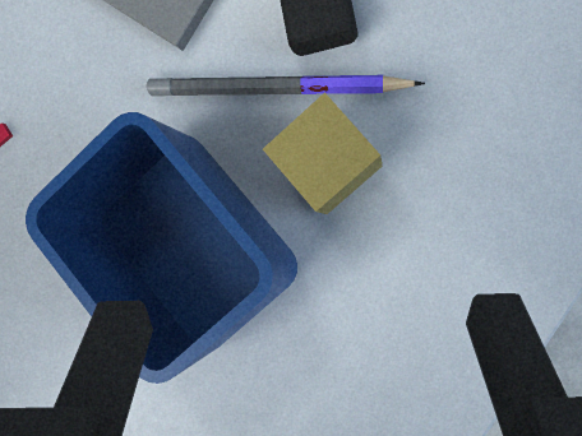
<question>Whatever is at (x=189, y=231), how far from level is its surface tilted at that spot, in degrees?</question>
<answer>0</answer>
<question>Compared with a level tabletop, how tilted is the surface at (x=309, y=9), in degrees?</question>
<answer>0</answer>
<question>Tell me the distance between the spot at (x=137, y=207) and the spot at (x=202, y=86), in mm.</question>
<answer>71</answer>
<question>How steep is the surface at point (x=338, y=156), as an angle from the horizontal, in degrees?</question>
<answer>0</answer>
